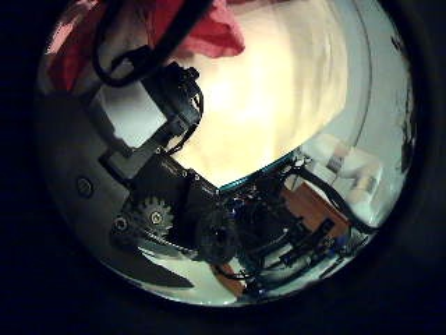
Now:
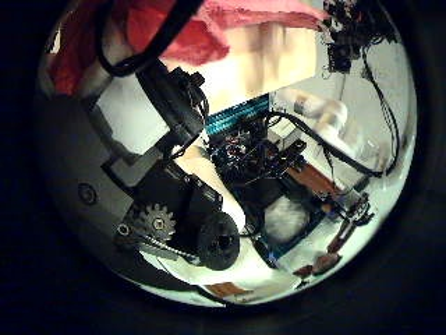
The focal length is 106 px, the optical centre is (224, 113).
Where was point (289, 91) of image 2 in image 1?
[325, 139]
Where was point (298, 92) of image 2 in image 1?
[337, 143]
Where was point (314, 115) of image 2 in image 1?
[349, 175]
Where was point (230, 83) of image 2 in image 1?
[247, 146]
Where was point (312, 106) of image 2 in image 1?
[350, 166]
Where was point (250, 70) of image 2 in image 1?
[282, 120]
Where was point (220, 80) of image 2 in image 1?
[229, 144]
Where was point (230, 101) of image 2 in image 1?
[243, 170]
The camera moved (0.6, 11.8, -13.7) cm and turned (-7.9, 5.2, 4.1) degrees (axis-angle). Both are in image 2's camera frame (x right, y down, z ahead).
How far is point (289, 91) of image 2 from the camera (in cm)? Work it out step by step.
Same point in image 1: (325, 139)
Lens distortion: too large to triangulate
Estimated depth: about 40.6 cm
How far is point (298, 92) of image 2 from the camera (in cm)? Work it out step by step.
Same point in image 1: (337, 143)
Lens distortion: too large to triangulate
Estimated depth: about 37.6 cm
